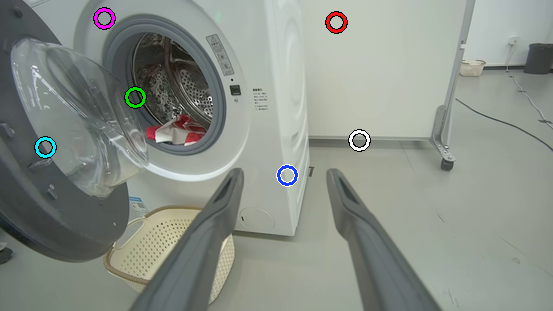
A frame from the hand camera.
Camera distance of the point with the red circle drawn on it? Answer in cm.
78 centimeters

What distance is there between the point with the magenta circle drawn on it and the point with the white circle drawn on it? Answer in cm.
111 centimeters

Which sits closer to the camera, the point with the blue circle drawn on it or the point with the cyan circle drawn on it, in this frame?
the point with the cyan circle drawn on it

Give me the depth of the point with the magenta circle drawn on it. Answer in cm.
43 centimeters

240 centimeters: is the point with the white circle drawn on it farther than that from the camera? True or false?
false

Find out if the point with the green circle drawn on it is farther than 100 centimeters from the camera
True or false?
false

